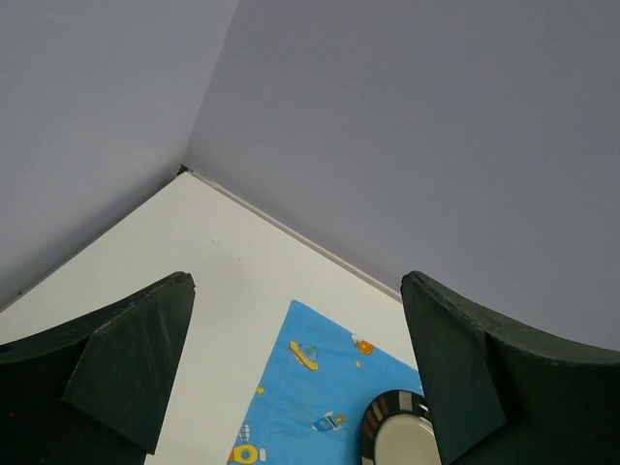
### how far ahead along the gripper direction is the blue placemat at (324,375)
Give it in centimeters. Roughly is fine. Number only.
11

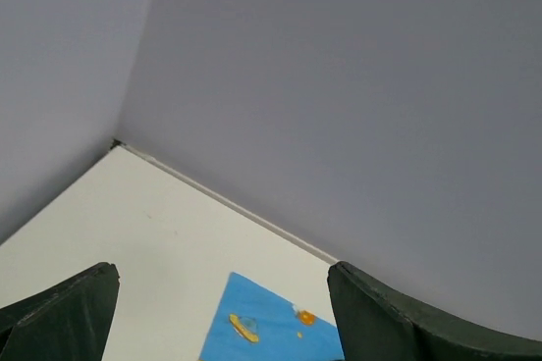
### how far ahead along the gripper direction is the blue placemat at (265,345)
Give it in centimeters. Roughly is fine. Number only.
14

